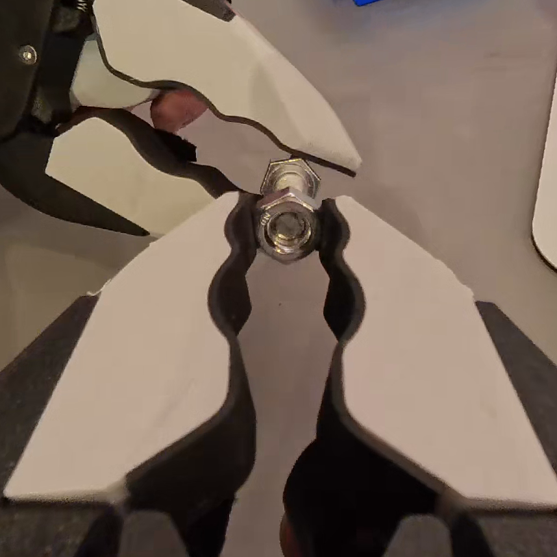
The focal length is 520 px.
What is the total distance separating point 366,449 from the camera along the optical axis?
6.9 centimetres

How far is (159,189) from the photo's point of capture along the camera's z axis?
0.164 metres

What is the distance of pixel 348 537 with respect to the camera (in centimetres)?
19.9

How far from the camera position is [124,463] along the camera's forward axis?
67mm

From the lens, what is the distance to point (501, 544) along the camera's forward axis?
60 millimetres

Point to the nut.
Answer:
(293, 174)

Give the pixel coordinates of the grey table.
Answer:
(470, 98)
